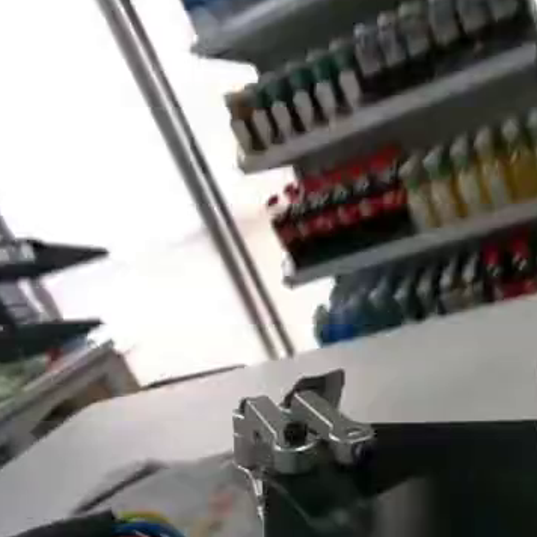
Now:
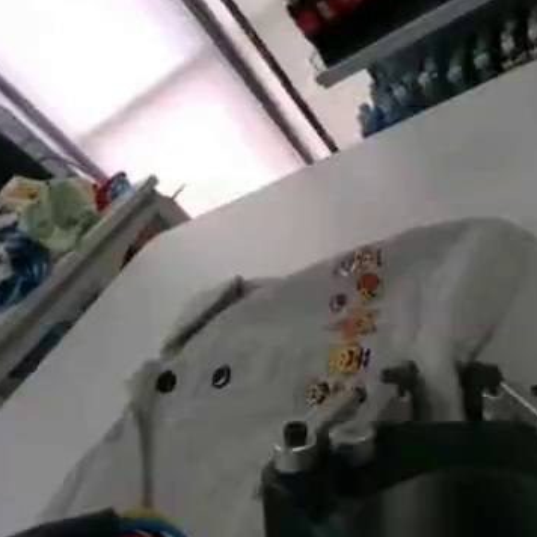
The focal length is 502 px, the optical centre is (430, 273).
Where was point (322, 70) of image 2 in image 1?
[289, 275]
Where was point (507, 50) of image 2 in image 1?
[444, 285]
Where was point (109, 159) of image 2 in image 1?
[76, 313]
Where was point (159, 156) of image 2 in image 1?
[124, 314]
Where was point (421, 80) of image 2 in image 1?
[372, 295]
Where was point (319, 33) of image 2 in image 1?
[294, 245]
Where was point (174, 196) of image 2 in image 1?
[125, 355]
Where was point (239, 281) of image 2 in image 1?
[156, 458]
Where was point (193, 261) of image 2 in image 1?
[124, 433]
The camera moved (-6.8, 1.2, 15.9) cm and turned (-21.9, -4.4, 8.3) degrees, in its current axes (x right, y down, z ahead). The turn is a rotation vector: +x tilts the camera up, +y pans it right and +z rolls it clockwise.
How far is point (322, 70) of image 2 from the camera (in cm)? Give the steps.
Match in image 1: (289, 275)
Lens distortion: small
With the camera's turn undone = (289, 275) rotated by (21.9, 4.4, -8.3) degrees = (310, 96)
Disparity in y = 96 - 70 = 26 px
Pixels from centre = 96 - 273 = -177 px
Depth = (focal length × move down - pixels from centre × move ahead) / disparity = (502 × 1.2 - (-177) × 15.9) / 26 = (602.4 - (-2814.3)) / 26 = 3416.7 / 26 = 131.4 cm
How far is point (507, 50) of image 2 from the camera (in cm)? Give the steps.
Match in image 1: (444, 285)
Lens distortion: small
With the camera's turn undone = (444, 285) rotated by (21.9, 4.4, -8.3) degrees = (472, 80)
Disparity in x = 472 - 507 = -35 px
Pixels from centre = 472 - 430 = 42 px
Depth = (focal length × move right - pixels from centre × move ahead) / disparity = (502 × (-6.8) - 42 × 15.9) / (-35) = (-3413.6 - 667.8) / (-35) = -4081.4 / (-35) = 116.6 cm
